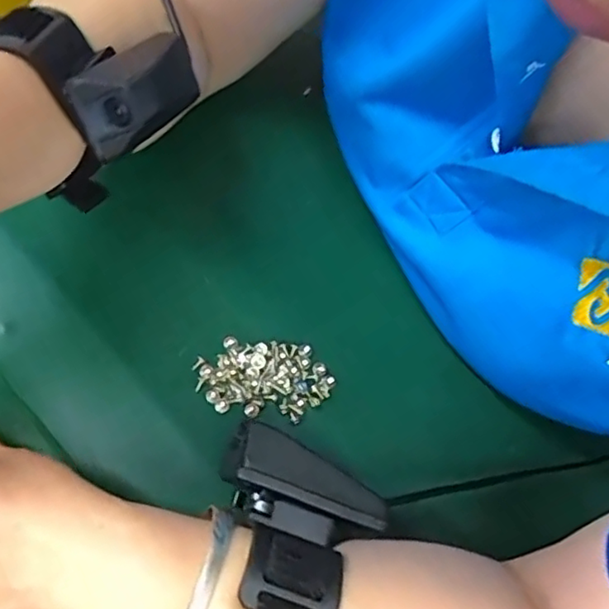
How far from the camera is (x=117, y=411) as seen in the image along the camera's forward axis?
302 millimetres

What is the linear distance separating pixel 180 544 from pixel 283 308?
15.6 centimetres

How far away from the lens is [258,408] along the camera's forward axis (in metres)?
0.316

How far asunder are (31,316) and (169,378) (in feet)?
0.272

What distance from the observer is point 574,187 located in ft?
0.723

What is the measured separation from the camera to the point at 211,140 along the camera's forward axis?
35.8 cm

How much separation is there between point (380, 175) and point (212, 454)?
0.164 meters

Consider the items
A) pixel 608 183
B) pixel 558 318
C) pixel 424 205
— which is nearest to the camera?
pixel 608 183

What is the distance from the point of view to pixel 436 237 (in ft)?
1.041

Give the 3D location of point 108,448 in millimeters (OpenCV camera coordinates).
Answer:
(-101, 74, 296)

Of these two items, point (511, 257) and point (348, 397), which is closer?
point (511, 257)

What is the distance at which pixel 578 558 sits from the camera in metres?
0.279

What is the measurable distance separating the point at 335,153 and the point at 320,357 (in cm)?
13.4

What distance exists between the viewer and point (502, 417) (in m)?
0.354

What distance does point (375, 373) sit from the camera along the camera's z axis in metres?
0.341

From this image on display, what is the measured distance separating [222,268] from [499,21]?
18.0cm

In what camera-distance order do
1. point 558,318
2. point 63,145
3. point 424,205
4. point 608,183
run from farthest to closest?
1. point 424,205
2. point 558,318
3. point 63,145
4. point 608,183

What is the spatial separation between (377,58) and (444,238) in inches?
3.51

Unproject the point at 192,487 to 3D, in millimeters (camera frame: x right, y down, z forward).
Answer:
(-57, 92, 294)

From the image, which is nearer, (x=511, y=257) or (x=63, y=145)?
(x=63, y=145)

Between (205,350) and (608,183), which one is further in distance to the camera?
(205,350)

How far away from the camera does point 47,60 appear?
233 millimetres

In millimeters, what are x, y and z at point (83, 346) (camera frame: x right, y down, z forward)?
(-120, 23, 312)
